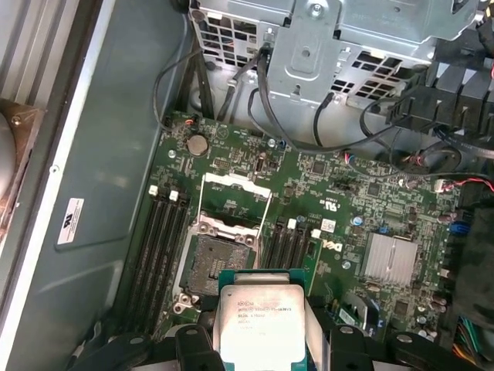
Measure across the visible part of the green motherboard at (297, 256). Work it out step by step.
Physical size ≈ 30.2 cm
Edges: (137, 217), (436, 291)
Apparent size = √((436 - 137)² + (291 - 217)²) = 308 px
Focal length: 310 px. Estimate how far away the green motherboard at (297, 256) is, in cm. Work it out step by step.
Depth = focal length × physical size / apparent size = 310 × 30.2 / 308 = 30.4 cm
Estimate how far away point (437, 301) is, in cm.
28.8
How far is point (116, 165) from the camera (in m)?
0.24
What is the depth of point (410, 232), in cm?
29.9
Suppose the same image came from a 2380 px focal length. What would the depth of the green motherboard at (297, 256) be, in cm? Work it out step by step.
Depth = focal length × physical size / apparent size = 2380 × 30.2 / 308 = 233.4 cm
